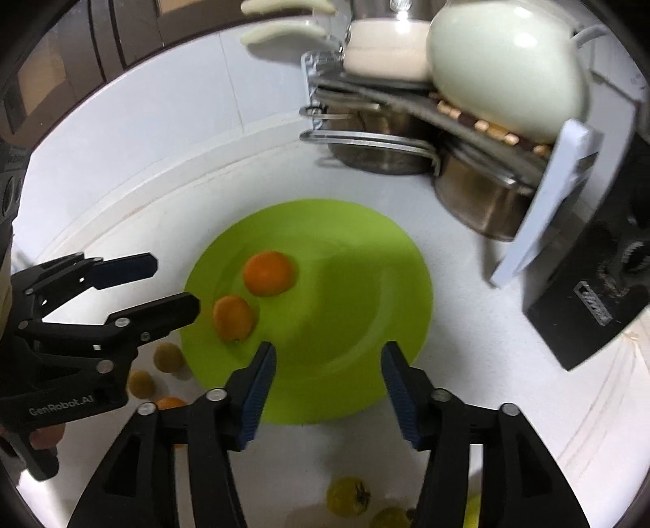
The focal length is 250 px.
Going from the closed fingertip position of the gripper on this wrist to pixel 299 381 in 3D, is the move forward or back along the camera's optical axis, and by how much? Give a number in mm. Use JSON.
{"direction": "forward", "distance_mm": 37}

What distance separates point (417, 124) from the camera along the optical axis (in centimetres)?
24.9

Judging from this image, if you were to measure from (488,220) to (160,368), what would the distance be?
1.149 ft

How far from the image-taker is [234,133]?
0.360 metres

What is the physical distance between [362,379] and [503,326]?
5.41 inches

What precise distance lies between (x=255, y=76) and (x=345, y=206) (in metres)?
0.293

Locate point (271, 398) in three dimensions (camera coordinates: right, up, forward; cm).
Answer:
(-4.0, -8.2, 15.6)

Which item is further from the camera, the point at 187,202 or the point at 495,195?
the point at 187,202

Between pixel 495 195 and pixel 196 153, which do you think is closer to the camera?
pixel 495 195

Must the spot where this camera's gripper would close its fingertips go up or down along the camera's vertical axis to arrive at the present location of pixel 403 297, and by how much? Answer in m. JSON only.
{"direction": "up", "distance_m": 0.022}

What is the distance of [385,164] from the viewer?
300mm

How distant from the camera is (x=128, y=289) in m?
0.246

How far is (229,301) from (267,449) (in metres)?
0.115

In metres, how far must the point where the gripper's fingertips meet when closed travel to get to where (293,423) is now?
0.062

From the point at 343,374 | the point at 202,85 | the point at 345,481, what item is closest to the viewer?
the point at 345,481

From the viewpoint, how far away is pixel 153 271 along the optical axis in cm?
15.4

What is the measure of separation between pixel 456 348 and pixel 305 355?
0.120 meters

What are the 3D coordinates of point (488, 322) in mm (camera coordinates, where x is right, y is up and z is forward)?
(140, -38, 186)

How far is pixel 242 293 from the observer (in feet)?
0.722

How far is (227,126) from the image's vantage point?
1.147ft

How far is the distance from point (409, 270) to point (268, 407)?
153mm

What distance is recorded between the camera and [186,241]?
0.925 feet

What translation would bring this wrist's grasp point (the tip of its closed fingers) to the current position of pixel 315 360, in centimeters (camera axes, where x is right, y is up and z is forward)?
(-1.1, -2.4, 5.1)

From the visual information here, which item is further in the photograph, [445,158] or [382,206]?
[382,206]

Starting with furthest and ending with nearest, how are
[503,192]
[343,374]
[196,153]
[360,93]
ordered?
[196,153]
[360,93]
[503,192]
[343,374]

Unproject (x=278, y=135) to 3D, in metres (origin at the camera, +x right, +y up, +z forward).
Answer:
(-0.091, 0.257, 0.390)

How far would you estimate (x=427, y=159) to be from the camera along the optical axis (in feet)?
0.971
